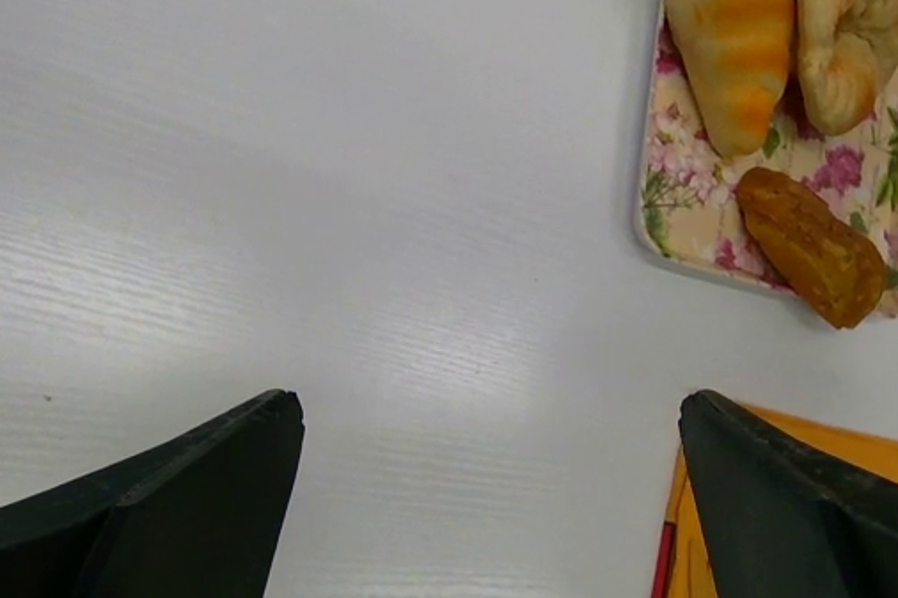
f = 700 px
Operator: The spot occupied by the floral tray @ (865, 171) is where the brown pastry @ (834, 268) needs to end up; what move in the camera's left/right, up/down and forward/back directions gets it there?
Robot: 4.9 cm right, 6.7 cm up, 6.5 cm forward
Operator: Please say whether the brown pastry is too wide for gripper fingers that open to 6 cm.
Robot: no
